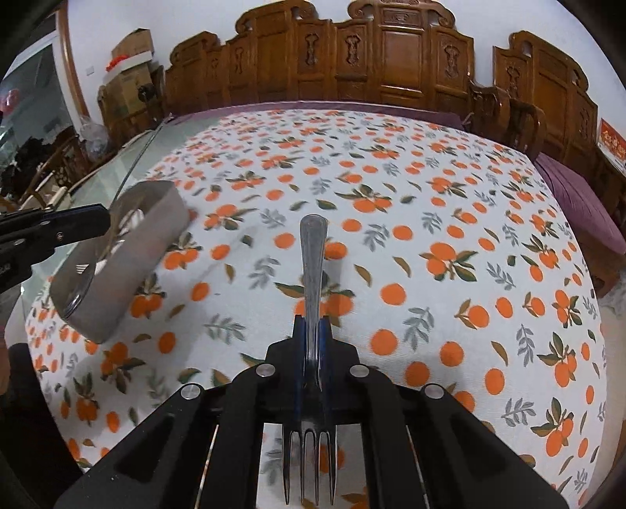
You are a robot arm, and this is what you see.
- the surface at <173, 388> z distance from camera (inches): 5.9
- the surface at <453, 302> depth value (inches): 6.9
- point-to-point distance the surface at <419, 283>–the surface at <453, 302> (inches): 1.4
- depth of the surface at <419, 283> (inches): 7.5
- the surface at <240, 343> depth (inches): 6.8
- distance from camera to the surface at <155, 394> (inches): 5.7
